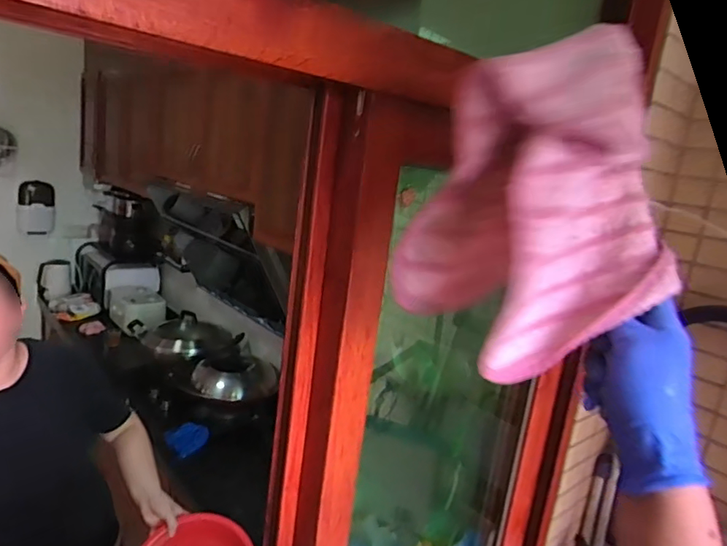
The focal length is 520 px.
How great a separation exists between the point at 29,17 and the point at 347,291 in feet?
1.038

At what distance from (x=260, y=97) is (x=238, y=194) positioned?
37.6cm

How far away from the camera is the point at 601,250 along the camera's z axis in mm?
400

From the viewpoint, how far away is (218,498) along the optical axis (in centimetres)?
204.1

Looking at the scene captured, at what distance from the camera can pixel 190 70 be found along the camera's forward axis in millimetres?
2075

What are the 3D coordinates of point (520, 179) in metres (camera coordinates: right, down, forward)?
(0.093, -0.056, 0.309)

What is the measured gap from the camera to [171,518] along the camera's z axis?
1.259 m

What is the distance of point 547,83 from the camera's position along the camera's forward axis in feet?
0.882

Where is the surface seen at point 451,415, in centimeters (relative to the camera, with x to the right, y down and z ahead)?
(20.0, 32.4, 117.9)

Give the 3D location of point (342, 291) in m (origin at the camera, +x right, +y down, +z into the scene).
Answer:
(-0.020, 0.018, 0.505)

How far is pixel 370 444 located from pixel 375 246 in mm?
929

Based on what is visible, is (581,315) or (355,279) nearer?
(581,315)

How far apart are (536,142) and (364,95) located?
0.224m

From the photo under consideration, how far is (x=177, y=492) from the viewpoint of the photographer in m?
1.771

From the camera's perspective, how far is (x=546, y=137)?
0.917 ft

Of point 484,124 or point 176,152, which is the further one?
point 176,152

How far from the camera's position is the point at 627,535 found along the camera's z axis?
0.338 metres

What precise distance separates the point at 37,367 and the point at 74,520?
0.416 m

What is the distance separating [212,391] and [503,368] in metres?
1.961

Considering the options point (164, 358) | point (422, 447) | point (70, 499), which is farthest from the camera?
point (164, 358)

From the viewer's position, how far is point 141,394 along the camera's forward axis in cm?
234.5

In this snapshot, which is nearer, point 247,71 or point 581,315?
point 581,315

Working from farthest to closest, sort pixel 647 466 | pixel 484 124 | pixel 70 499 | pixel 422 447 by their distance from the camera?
pixel 70 499 > pixel 422 447 > pixel 647 466 > pixel 484 124
